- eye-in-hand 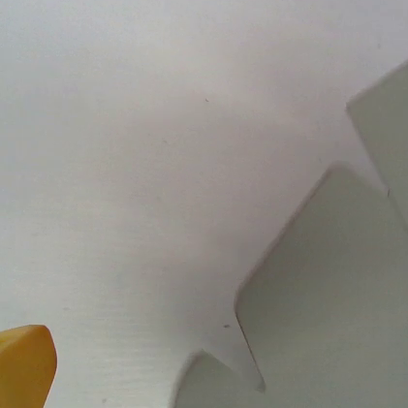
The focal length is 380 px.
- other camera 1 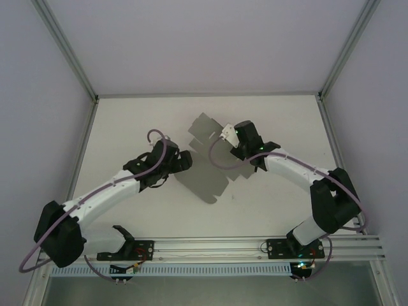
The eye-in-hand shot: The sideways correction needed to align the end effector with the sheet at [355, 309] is 2.7 inches to the right.
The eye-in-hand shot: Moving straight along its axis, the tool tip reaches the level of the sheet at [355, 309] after 4.9 inches.
